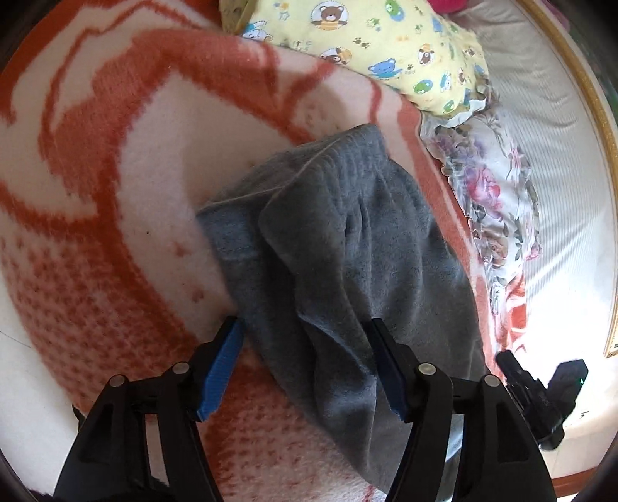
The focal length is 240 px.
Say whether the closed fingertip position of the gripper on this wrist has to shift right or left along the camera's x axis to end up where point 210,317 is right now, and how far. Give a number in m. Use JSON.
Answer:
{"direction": "left", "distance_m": 0.048}

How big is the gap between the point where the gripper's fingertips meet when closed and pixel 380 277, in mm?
51

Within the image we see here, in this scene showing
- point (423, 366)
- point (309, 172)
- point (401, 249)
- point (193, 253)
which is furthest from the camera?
point (401, 249)

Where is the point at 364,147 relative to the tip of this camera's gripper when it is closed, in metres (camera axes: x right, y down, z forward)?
(0.037, -0.102, 0.001)

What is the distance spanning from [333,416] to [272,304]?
2.67 inches

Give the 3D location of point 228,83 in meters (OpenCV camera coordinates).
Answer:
(-0.054, -0.126, 0.131)

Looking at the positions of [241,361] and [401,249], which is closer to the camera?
[241,361]

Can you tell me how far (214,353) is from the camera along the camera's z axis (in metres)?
0.082

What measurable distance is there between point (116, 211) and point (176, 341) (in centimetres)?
7.4

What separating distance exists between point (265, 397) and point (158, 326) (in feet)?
0.240

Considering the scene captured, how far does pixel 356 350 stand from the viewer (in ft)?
0.307

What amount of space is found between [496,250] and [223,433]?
0.506 metres

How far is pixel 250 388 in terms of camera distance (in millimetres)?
119

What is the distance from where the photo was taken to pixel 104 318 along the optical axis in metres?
0.085

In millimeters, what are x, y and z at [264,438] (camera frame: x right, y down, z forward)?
(-25, 113, 118)

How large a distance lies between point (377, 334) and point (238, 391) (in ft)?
0.269

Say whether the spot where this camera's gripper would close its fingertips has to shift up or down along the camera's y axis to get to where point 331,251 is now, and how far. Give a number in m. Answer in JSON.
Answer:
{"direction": "up", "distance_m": 0.038}

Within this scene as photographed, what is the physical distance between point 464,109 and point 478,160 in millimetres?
94

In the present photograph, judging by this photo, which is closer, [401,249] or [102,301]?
[102,301]

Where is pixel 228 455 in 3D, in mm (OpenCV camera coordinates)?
(-46, 118, 102)

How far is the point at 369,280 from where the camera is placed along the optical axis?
12.2cm

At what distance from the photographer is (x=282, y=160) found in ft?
0.408

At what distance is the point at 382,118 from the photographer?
0.244m

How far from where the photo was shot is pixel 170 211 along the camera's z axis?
0.356 feet

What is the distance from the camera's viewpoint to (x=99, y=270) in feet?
0.281

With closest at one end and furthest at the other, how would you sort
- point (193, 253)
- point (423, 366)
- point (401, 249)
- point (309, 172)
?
point (423, 366)
point (309, 172)
point (193, 253)
point (401, 249)

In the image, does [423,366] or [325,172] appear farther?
[325,172]
